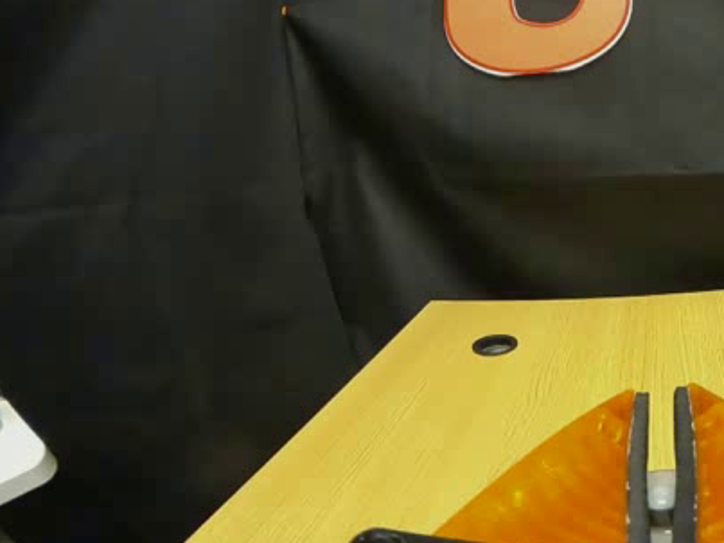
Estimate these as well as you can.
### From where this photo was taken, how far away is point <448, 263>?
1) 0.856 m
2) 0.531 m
1) 0.856 m

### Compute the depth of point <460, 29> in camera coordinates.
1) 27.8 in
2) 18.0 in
1) 27.8 in

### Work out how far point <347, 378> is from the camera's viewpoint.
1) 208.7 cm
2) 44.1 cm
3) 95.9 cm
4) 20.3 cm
3) 95.9 cm

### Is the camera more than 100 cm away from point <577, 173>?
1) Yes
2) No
2) No

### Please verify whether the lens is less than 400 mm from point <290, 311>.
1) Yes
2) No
2) No

